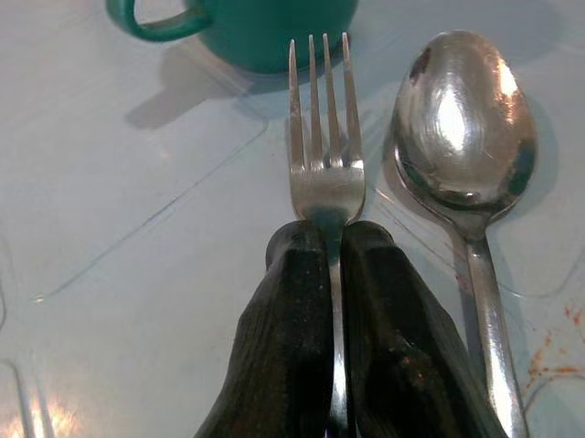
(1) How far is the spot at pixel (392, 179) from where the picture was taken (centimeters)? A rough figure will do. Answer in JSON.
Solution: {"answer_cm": 12}
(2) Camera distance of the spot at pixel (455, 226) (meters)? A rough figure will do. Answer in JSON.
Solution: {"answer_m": 0.11}
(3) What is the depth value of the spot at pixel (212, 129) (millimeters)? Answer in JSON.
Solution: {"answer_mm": 140}
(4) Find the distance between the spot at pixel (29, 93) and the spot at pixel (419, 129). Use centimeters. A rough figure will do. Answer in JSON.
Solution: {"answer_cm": 18}
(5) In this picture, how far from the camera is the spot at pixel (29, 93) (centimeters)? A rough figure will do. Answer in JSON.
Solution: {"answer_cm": 18}
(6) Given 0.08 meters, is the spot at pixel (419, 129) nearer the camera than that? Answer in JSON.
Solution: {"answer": false}
